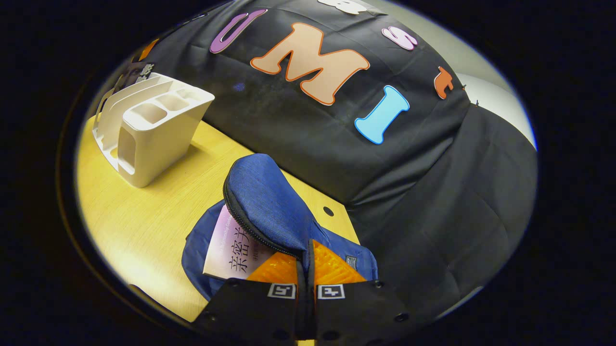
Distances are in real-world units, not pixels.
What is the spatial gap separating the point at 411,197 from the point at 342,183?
403mm

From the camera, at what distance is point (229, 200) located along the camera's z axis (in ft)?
0.350

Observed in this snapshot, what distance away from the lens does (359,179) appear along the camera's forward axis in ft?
2.246

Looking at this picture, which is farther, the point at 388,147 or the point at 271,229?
the point at 388,147

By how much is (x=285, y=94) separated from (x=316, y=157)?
306 millimetres

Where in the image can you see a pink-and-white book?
[231,245]

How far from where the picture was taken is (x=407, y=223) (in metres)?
0.643

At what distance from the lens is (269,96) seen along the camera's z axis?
47.7 cm

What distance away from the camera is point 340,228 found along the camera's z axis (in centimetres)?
51.6

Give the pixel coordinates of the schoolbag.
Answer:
[197,250]

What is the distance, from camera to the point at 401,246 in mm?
611

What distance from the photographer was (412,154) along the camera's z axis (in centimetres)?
62.4

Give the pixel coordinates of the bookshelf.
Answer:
(149, 129)

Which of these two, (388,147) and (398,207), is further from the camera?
(398,207)

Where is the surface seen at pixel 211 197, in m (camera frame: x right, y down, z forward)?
(-0.204, 0.049, 0.277)

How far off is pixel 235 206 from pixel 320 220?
16.27 inches

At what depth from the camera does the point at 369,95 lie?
19.28 inches

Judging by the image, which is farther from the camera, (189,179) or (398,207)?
(398,207)

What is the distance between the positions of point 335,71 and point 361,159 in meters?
0.426

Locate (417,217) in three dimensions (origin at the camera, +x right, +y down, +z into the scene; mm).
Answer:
(562, 237, 618)
